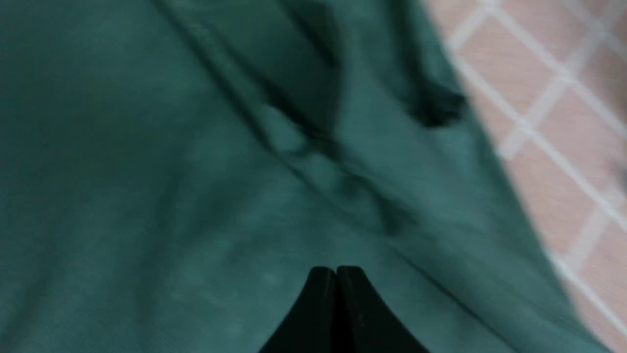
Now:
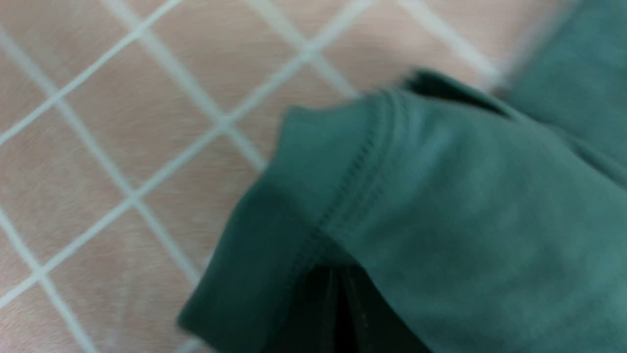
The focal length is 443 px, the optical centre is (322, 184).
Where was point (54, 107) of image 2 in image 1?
out of view
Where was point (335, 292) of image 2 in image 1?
on the gripper
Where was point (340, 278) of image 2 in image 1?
on the gripper
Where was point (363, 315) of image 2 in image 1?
on the gripper
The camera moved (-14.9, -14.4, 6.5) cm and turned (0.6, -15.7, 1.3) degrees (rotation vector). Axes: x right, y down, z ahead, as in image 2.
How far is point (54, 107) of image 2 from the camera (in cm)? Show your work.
Same point in image 1: out of view, so can't triangulate
Depth ≈ 16.0 cm
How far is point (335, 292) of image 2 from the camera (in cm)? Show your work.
Same point in image 1: it moves with the camera, so can't triangulate
Depth ≈ 9.9 cm
